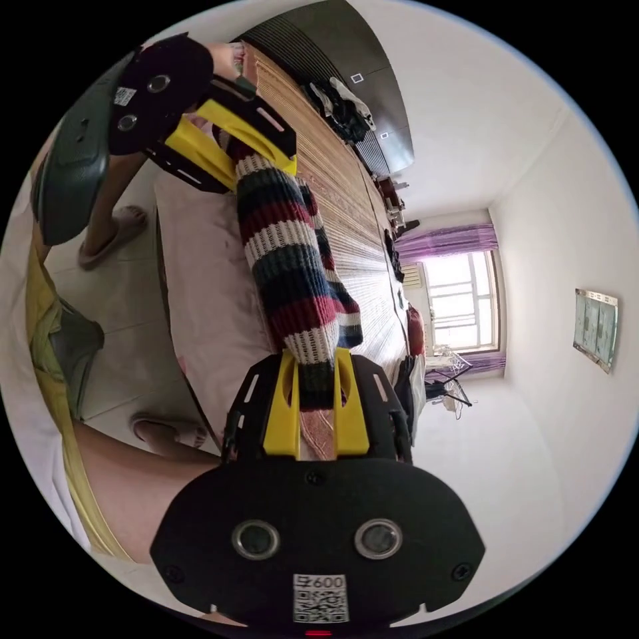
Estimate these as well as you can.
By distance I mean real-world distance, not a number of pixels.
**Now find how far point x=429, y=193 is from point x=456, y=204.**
about 48.0 inches

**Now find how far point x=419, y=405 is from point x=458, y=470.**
about 121.0 inches

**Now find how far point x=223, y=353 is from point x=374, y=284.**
about 36.5 inches

